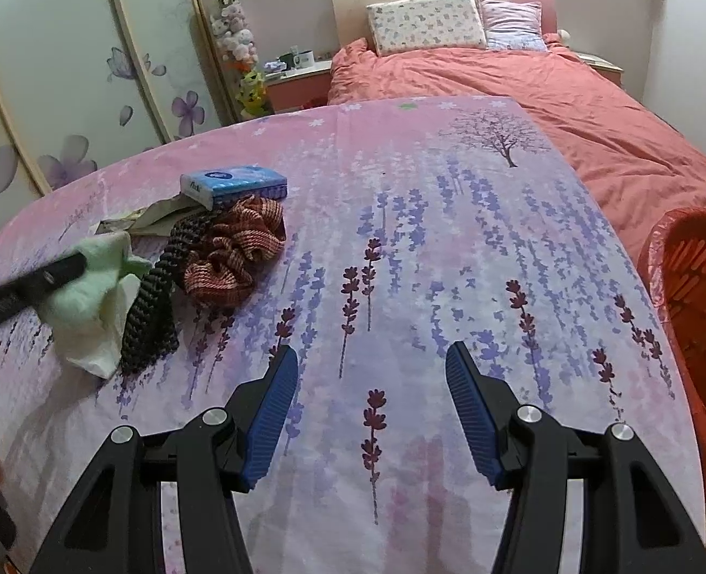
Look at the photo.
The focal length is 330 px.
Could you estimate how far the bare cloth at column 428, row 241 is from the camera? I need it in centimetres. 20.2
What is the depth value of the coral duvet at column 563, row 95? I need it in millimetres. 942
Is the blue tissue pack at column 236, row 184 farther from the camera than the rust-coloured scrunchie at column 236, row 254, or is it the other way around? blue tissue pack
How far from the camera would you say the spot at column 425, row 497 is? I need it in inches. 4.4
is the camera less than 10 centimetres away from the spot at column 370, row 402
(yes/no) No.
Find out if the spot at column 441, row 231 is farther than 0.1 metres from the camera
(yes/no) Yes.
